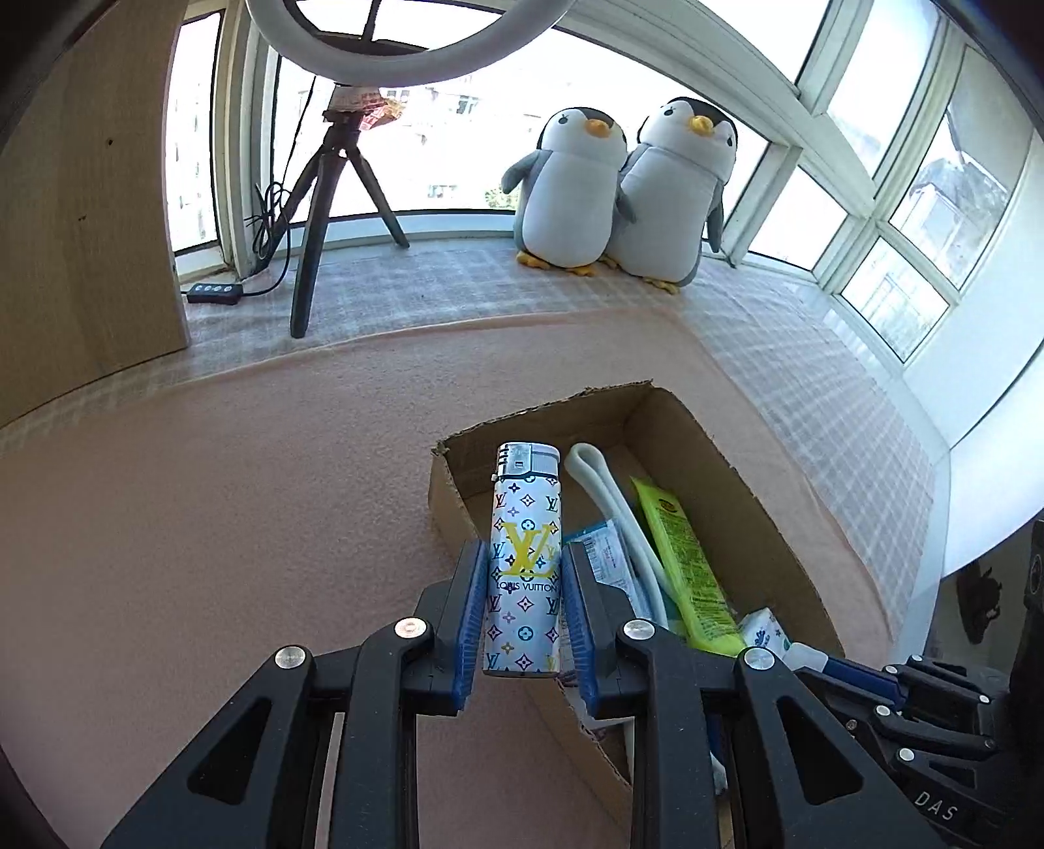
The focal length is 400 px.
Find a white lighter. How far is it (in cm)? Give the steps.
Position in the image: (524, 556)
Edges: (490, 557), (559, 561)
Size in pixels = √((559 - 490)² + (561 - 557)²) = 69 px
Physical size ≈ 2.1 cm
Depth = focal length × physical size / size in pixels = 400 × 2.1 / 69 = 12.2 cm
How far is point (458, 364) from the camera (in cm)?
31.9
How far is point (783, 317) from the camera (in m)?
0.655
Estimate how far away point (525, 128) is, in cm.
40.1
